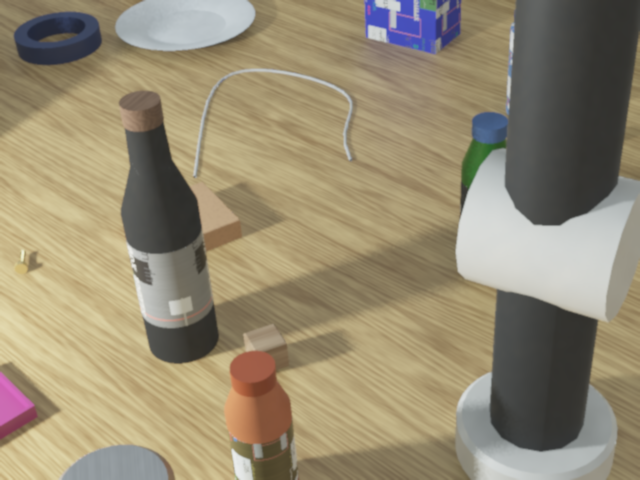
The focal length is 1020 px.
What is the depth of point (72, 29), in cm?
137.2
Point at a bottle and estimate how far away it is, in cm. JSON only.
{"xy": [259, 421], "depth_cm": 66.3}
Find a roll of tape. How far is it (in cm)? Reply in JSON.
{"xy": [58, 48], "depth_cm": 129.0}
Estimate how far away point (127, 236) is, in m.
0.781
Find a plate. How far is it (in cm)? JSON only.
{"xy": [183, 23], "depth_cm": 137.2}
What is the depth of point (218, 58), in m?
1.290
